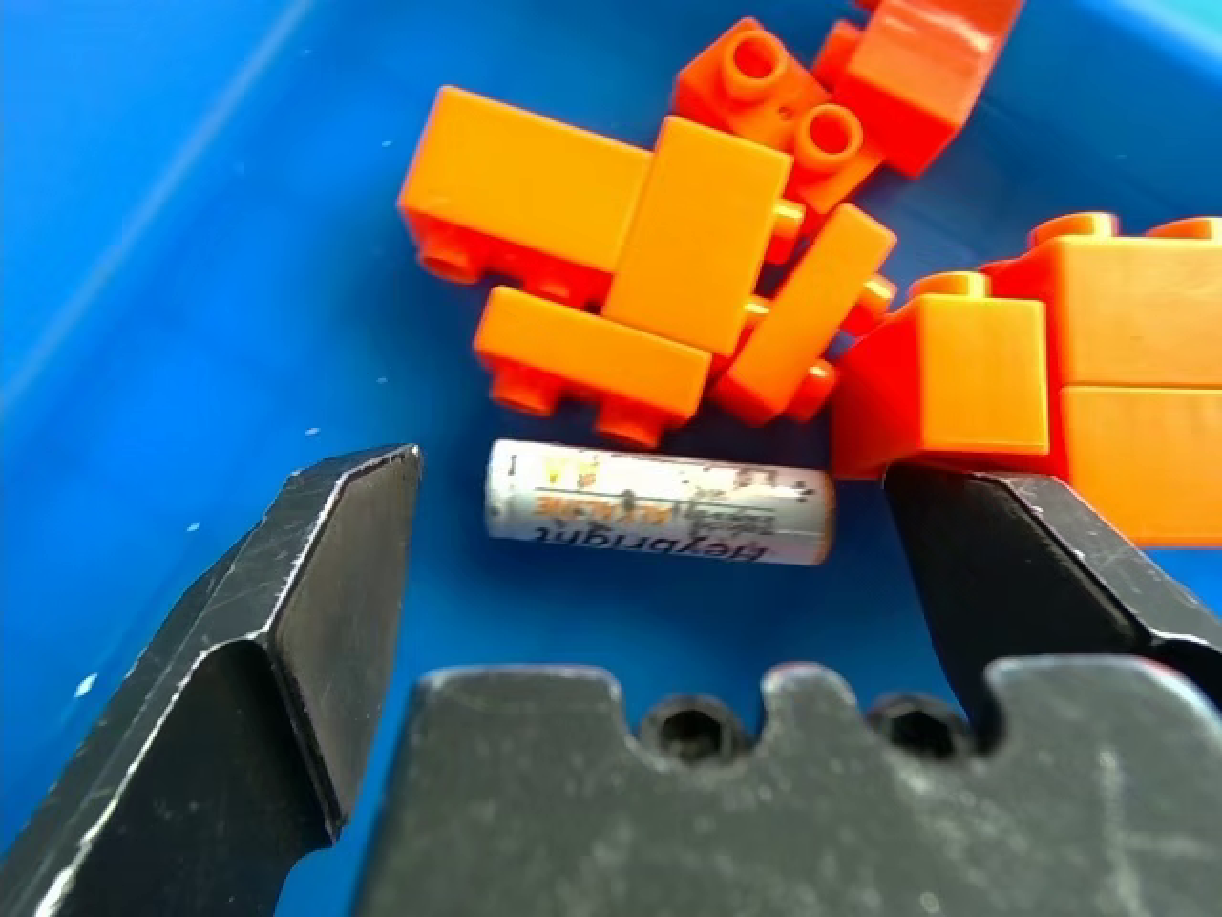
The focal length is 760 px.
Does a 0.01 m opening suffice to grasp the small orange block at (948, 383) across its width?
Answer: no
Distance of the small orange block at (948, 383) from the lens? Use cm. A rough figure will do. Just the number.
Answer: 9
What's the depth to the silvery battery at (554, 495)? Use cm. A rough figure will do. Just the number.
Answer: 10
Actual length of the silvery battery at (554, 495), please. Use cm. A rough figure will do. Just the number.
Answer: 5
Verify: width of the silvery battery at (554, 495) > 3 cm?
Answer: no
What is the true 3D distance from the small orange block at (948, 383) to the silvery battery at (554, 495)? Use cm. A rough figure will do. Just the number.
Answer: 5
